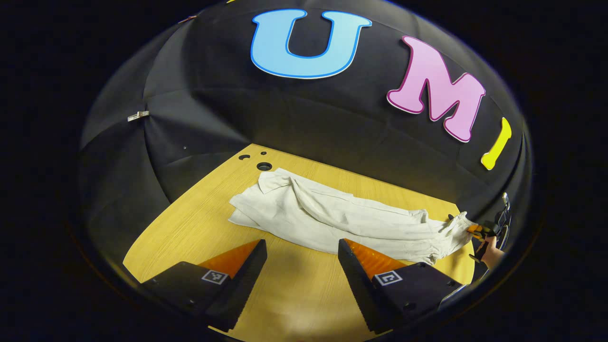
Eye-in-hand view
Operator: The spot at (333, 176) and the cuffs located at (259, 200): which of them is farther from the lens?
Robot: The spot at (333, 176).
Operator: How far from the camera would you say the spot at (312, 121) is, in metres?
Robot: 0.428m.
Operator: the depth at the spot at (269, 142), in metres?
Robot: 0.563m.
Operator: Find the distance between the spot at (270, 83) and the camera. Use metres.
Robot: 0.356m.
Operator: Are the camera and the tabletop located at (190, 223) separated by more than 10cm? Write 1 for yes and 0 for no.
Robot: 1
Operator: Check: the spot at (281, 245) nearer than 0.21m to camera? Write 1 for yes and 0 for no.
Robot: 0
